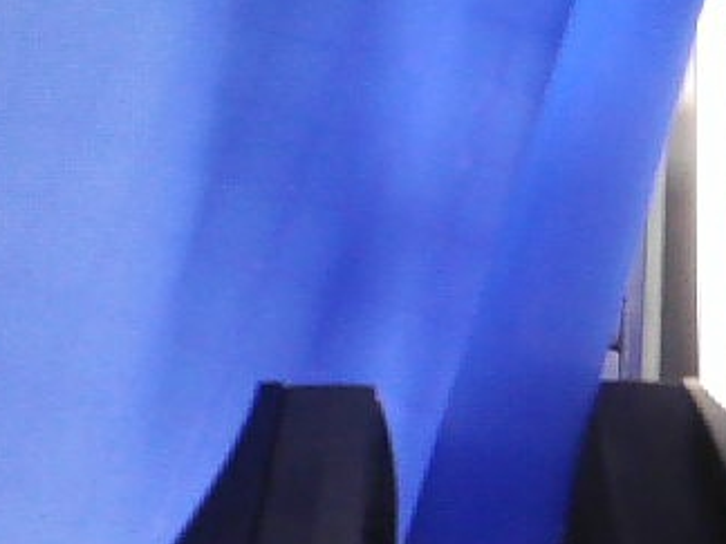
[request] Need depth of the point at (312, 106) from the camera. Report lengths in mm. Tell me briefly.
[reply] I'd say 284 millimetres.
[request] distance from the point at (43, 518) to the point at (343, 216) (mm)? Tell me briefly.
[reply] Roughly 100 millimetres in a straight line.
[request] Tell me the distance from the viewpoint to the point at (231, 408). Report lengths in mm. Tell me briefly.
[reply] Looks like 274 millimetres.
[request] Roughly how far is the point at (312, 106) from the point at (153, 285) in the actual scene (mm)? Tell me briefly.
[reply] Estimated: 60 millimetres.
